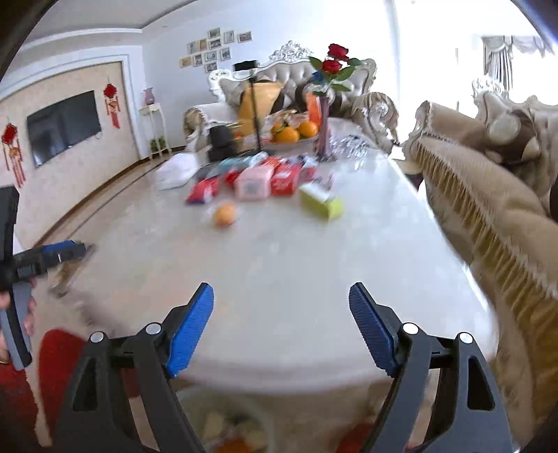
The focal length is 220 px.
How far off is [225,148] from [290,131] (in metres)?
0.228

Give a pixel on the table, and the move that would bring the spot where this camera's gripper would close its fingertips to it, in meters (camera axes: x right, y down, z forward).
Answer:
(296,265), offset (0.018, 0.010, 0.145)

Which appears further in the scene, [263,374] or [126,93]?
[126,93]

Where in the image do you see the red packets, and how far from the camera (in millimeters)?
[284,178], 423 millimeters

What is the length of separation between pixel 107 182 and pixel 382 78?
163.97 inches

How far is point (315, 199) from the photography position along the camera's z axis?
1.185 feet

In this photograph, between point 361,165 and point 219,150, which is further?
point 219,150

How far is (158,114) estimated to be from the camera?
2.763 meters

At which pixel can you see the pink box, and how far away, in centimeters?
(252, 185), 41.3 centimeters

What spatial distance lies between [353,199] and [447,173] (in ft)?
2.326

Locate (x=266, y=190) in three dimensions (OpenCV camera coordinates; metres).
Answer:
(-0.030, -0.077, 0.419)

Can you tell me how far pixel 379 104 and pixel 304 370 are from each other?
1.514 metres

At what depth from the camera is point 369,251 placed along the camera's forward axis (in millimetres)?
281

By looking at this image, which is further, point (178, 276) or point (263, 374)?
point (178, 276)

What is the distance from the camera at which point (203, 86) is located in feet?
8.336

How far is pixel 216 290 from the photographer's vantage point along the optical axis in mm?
249

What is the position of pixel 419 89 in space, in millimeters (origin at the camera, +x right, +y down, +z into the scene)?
(1788, -1831, 1900)

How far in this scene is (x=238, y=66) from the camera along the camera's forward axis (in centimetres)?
48.0

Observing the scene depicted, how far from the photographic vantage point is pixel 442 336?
15.8 centimetres

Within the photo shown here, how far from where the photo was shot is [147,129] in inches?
111.65
